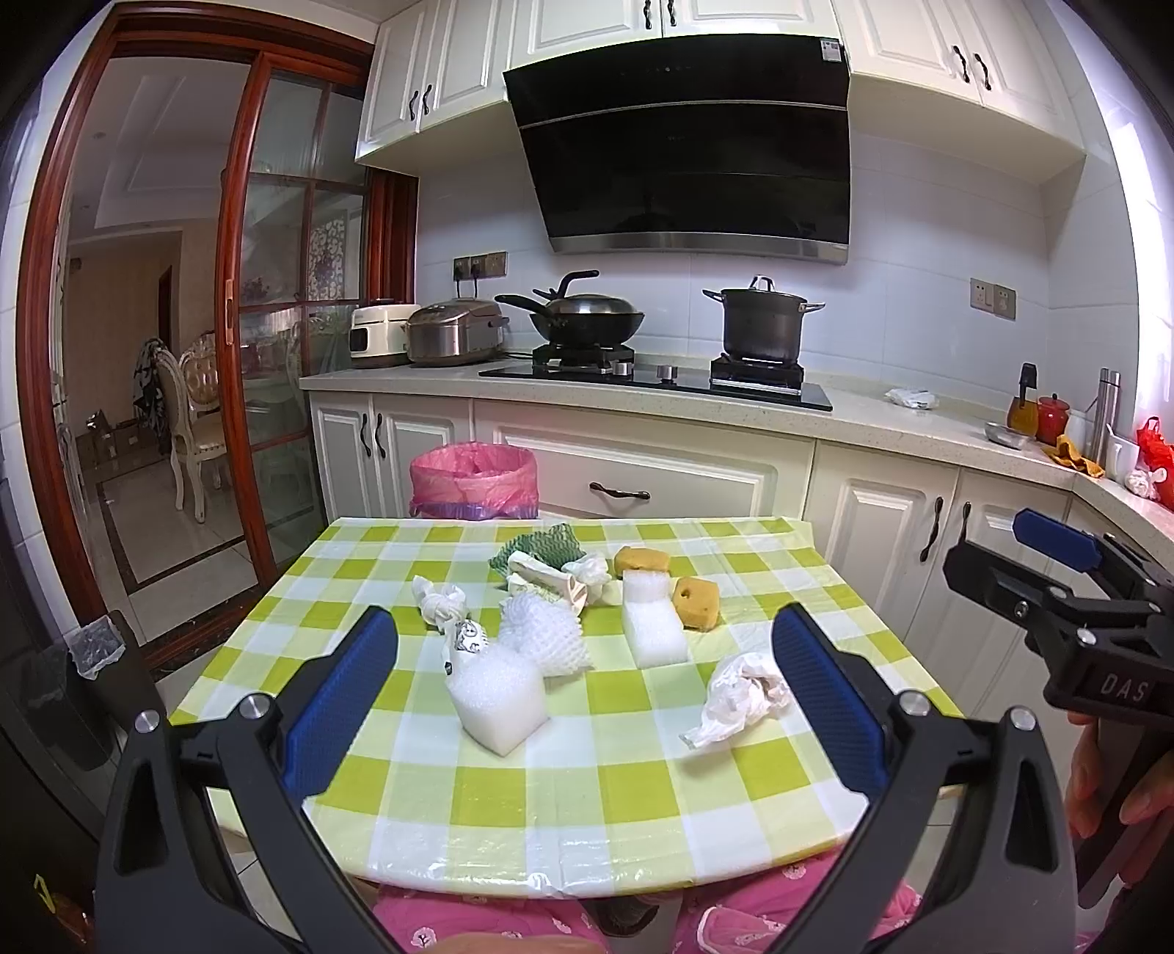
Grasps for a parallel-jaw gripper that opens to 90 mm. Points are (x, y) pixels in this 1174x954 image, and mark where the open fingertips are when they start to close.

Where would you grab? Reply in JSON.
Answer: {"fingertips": [[442, 702], [552, 695]]}

